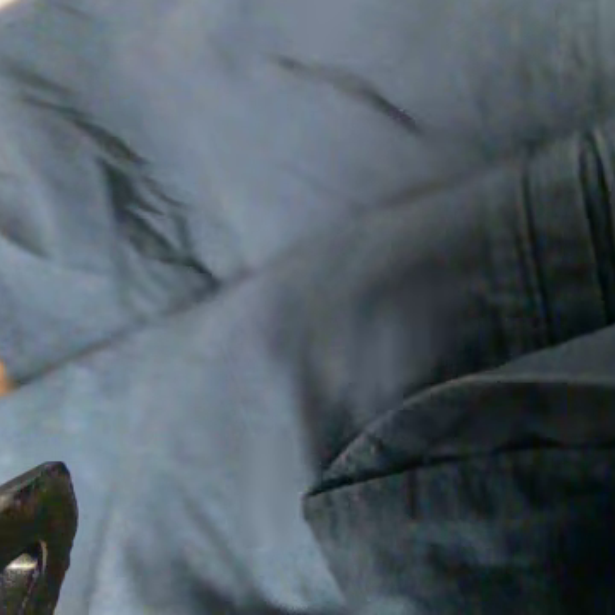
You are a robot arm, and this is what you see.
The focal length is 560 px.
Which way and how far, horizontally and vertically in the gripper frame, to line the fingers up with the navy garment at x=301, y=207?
15 millimetres to the left, then 24 millimetres up.

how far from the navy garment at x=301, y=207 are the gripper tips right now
About 114 millimetres.

